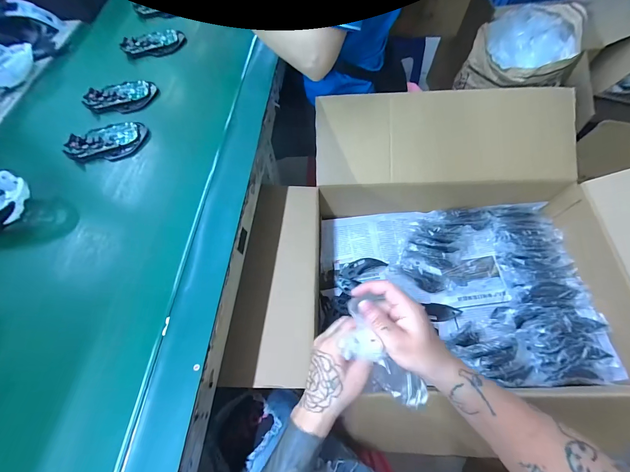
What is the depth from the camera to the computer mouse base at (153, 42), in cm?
54.0
